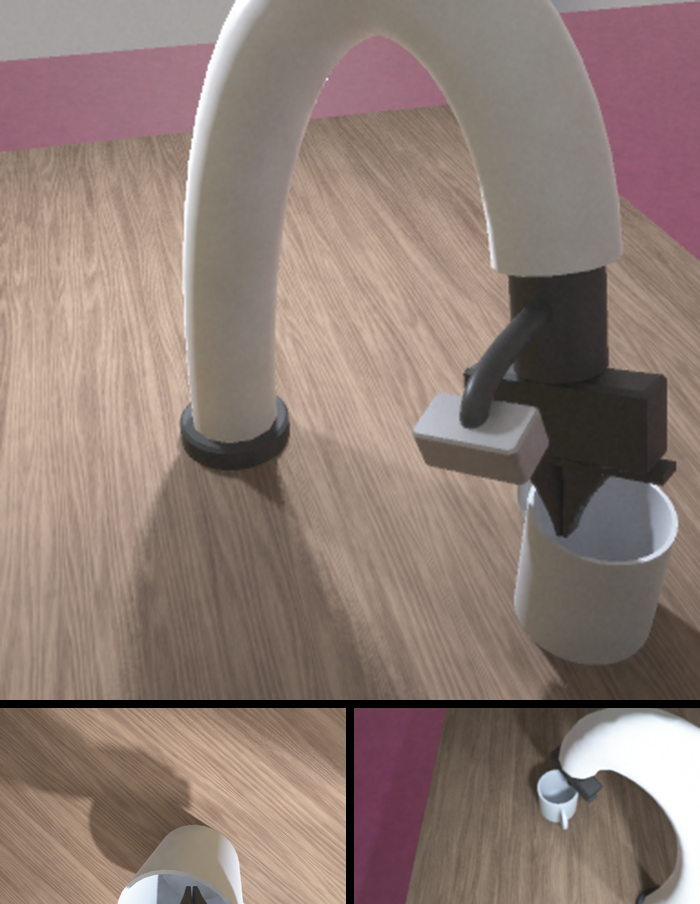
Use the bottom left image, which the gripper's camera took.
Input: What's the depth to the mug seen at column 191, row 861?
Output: The mug seen at column 191, row 861 sits about 5.5 inches away.
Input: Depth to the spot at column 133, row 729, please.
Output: It's 8.2 inches away.
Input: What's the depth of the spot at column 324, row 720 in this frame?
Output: Somewhere near 6.5 inches.
